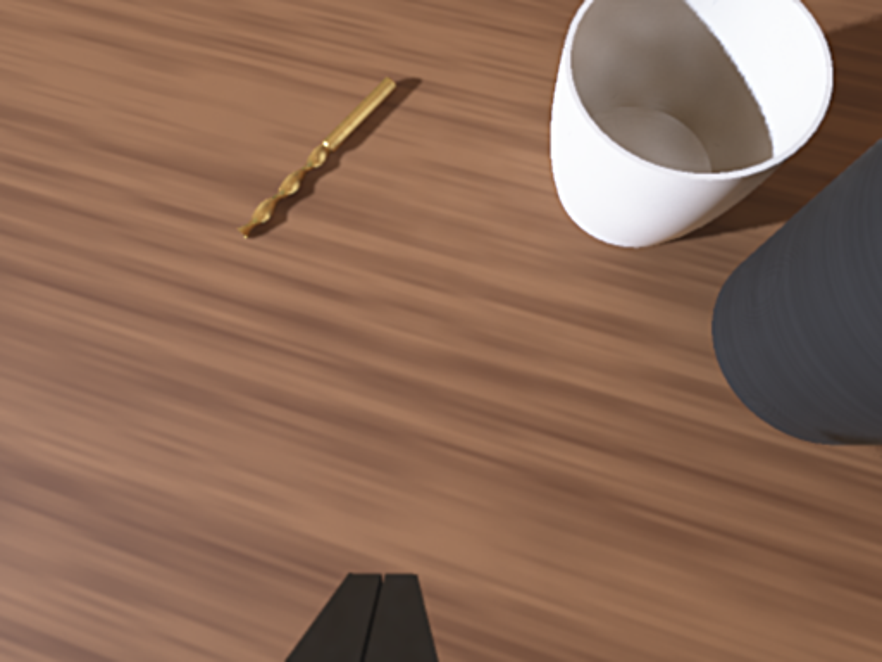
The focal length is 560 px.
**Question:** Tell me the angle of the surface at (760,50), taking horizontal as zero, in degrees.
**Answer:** 87

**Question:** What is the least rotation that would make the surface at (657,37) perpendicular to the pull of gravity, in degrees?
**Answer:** 85

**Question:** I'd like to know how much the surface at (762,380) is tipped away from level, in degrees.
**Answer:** 87

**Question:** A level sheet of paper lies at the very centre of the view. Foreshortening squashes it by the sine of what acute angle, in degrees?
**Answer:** 75

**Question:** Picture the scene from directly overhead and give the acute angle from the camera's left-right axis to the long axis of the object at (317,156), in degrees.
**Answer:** 50

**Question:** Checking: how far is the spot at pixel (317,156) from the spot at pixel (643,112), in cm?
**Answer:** 10.4

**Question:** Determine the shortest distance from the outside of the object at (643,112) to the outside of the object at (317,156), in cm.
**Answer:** 5.6

